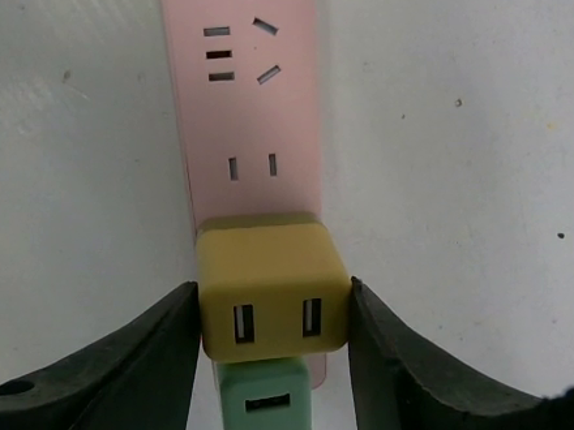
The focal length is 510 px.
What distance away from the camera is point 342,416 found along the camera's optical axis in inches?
9.50

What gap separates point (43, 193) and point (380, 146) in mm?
125

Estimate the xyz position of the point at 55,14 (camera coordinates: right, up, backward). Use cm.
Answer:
(-7.4, 6.4, -16.5)

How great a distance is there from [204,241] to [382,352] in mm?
75

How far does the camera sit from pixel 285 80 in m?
0.158

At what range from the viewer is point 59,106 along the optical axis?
0.571ft

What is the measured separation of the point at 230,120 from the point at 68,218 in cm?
7.5

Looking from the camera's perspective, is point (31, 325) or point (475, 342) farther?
point (475, 342)

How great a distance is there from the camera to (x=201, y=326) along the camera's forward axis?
0.439ft

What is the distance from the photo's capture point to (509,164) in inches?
8.32

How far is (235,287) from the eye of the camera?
0.129 m

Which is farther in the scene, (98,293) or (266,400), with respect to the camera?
(98,293)

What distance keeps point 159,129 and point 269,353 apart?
0.091 meters

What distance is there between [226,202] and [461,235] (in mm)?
108

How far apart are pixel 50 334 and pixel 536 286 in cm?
21.3

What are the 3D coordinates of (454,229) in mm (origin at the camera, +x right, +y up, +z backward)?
(71, -6, -217)

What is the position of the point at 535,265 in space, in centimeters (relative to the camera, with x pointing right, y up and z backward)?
(11.3, -2.3, -23.1)

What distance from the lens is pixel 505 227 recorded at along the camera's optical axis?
0.725 feet

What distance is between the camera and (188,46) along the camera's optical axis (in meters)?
0.150

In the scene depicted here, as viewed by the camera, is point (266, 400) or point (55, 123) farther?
point (55, 123)

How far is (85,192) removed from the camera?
0.185m

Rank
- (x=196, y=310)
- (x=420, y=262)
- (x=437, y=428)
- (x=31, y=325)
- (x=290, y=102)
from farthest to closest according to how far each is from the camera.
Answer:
(x=420, y=262) → (x=31, y=325) → (x=290, y=102) → (x=196, y=310) → (x=437, y=428)

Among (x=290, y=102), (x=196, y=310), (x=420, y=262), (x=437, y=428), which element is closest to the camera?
(x=437, y=428)
